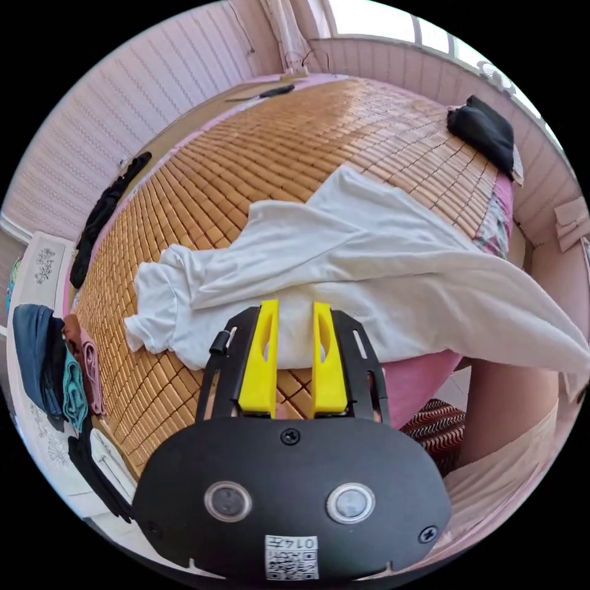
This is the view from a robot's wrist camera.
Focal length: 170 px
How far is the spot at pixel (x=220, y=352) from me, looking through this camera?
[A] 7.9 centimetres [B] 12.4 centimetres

[A] 7.9 centimetres

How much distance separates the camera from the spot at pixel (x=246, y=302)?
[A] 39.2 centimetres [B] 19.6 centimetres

[B] 19.6 centimetres

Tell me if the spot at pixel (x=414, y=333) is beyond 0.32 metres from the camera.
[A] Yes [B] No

[B] No

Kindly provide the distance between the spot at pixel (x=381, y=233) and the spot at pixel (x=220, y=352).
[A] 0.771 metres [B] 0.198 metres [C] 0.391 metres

[B] 0.198 metres

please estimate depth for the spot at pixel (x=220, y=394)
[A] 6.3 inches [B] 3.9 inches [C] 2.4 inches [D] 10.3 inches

[C] 2.4 inches

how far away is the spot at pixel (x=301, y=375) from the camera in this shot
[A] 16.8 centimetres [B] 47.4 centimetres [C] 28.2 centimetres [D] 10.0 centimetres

[A] 16.8 centimetres

